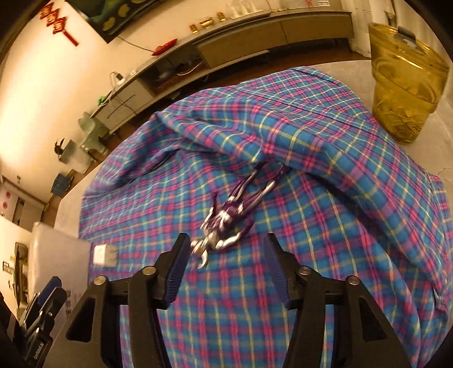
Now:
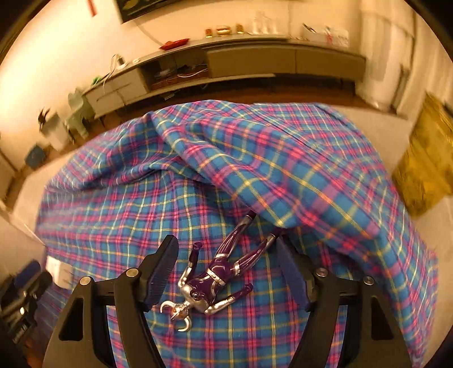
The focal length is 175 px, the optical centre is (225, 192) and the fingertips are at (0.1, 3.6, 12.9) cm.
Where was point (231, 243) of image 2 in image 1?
[238, 189]
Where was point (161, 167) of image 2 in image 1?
[173, 148]
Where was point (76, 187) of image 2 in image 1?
[111, 184]
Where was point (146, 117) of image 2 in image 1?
[154, 116]
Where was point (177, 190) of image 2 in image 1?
[189, 161]
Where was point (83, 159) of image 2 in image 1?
[112, 163]
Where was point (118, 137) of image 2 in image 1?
[137, 138]
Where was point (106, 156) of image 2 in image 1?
[131, 154]
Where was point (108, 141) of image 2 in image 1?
[129, 144]
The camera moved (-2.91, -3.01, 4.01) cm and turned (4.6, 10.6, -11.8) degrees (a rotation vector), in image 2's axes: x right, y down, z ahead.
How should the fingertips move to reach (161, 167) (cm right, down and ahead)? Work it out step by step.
In image 1: (173, 148)
Lens distortion: too large to triangulate
Depth by eye ~ 15.6 cm
Right of the camera ~ -6.1 cm
Down from the camera ~ -2.4 cm
Offset = (right, down, depth) - fingertips = (-6.1, -2.4, 15.6) - (0.1, 3.6, 12.9) = (-6.2, -6.0, 2.7) cm
Between the fingers? no
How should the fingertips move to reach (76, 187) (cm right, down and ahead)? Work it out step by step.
In image 1: (111, 184)
Lens distortion: too large to triangulate
Depth by eye ~ 17.2 cm
Right of the camera ~ -20.3 cm
Down from the camera ~ -0.7 cm
Offset = (right, down, depth) - fingertips = (-20.3, -0.7, 17.2) - (0.1, 3.6, 12.9) = (-20.4, -4.3, 4.3) cm
Between the fingers? no
